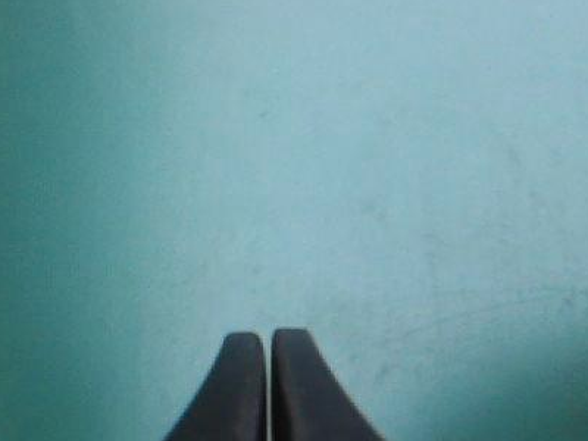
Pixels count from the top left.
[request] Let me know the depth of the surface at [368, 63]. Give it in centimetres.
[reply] About 39.4 cm.
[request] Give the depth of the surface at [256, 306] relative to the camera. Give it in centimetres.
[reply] About 34.6 cm.
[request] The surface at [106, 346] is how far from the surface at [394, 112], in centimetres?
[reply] About 19.1 cm.
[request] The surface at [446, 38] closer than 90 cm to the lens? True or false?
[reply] True.
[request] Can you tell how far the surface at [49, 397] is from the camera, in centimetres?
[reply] About 31.1 cm.
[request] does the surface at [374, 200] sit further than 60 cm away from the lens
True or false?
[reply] False.
